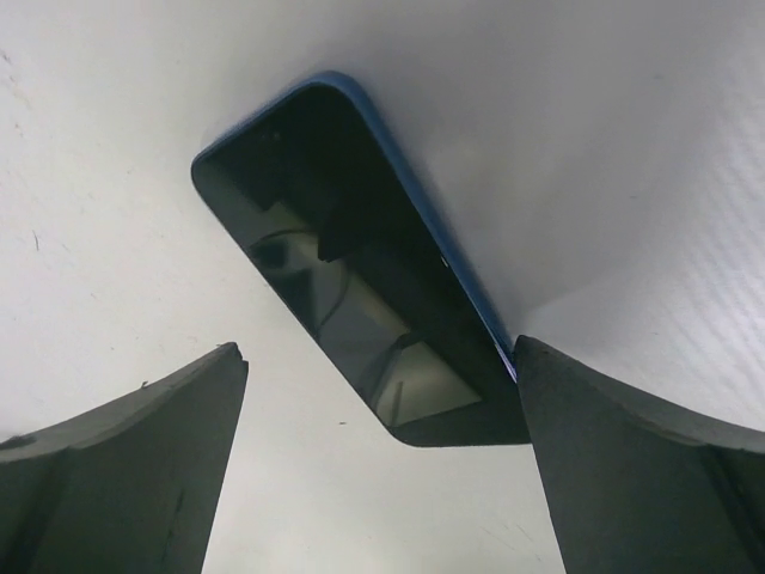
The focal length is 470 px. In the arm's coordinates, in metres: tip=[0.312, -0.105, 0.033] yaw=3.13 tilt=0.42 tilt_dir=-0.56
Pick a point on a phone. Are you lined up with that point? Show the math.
Phone: pixel (360, 274)
Spot straight below the gripper: (396, 317)
Error right in the picture ~ -0.013 m
Error up in the picture ~ 0.016 m
Picture right, in the arm's axes = (cos(yaw), sin(yaw)) = (cos(3.13), sin(3.13)) = (-1.000, 0.012)
Picture up, in the arm's axes = (-sin(yaw), cos(yaw)) = (-0.012, -1.000)
Move = error right * picture right + error up * picture up = -0.013 * (-1.000, 0.012) + 0.016 * (-0.012, -1.000) = (0.013, -0.016) m
New position = tip + move = (0.312, -0.105) + (0.013, -0.016) = (0.325, -0.121) m
Distance to move = sqrt(0.013**2 + (-0.016)**2) = 0.021 m
Lined up (within 0.02 m)? 0.021 >= 0.02, so no
